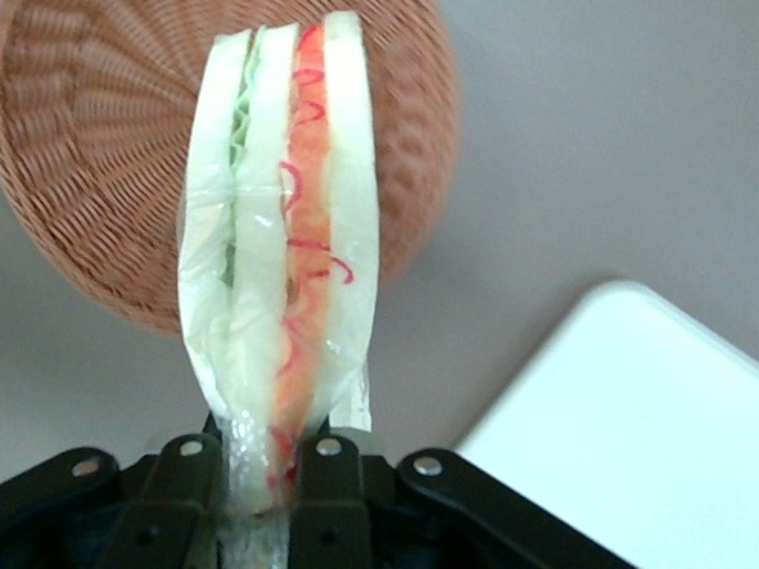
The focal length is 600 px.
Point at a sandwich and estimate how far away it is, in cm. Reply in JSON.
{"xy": [280, 279], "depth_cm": 14.5}
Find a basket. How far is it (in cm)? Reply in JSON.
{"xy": [103, 109], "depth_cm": 40.5}
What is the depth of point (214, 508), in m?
0.106
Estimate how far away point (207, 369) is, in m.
0.142
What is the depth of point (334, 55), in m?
0.173
